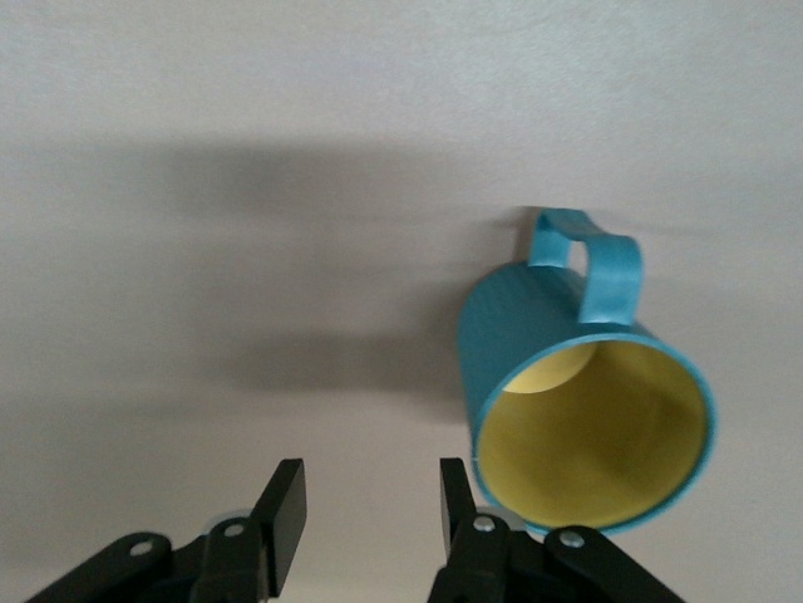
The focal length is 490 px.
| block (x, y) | Not in frame |
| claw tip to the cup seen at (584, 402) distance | 11 cm |
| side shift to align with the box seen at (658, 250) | Box not visible |
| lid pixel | Not in view |
